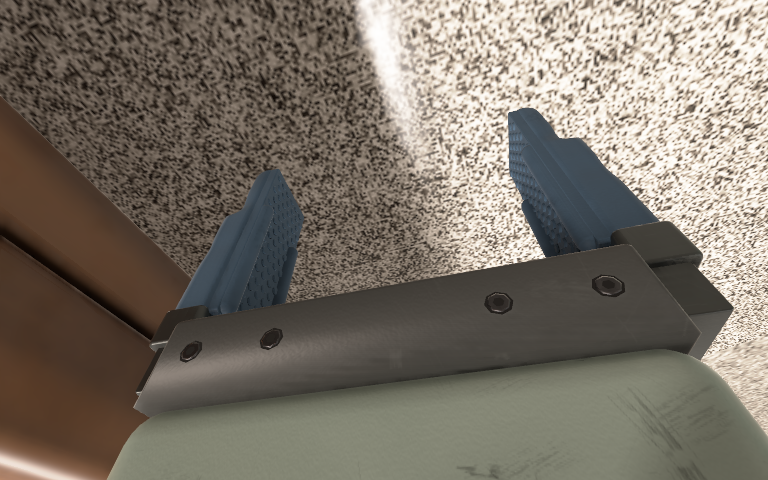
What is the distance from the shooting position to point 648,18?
2.352 ft

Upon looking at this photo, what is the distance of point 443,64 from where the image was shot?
772mm

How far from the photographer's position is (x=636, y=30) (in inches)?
28.78

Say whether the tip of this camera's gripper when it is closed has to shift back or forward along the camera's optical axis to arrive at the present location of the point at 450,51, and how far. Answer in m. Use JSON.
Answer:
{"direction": "forward", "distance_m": 0.604}

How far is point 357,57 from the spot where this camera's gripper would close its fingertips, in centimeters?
71.6

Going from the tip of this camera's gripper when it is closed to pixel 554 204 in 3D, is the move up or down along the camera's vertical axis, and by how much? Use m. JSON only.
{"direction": "down", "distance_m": 0.021}

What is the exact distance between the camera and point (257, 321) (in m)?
0.07

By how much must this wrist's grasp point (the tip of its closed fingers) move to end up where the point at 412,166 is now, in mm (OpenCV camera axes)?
(72, -168, 791)

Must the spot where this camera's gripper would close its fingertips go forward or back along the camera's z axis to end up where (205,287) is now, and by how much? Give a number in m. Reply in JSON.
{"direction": "back", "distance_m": 0.051}

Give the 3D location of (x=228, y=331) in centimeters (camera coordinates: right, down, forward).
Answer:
(-3.2, 1.9, 7.2)

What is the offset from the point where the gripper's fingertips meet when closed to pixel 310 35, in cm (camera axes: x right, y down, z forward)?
(-15.9, -40.0, 58.2)

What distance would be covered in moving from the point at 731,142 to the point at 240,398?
4.198 feet

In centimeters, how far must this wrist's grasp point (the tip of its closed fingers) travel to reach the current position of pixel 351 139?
77.7

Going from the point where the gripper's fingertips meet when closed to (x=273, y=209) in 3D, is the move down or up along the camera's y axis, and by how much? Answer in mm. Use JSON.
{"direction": "down", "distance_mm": 18}

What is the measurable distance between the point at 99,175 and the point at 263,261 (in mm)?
1126

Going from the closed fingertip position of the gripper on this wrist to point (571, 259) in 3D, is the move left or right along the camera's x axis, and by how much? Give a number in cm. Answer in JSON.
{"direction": "right", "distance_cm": 2.9}

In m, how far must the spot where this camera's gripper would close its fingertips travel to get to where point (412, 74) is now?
0.72

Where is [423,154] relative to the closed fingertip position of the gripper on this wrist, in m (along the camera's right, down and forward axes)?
(0.099, -0.195, 0.767)

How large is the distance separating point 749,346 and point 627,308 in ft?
7.35

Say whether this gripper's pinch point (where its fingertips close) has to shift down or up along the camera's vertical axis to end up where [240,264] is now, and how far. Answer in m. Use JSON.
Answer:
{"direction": "down", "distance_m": 0.038}
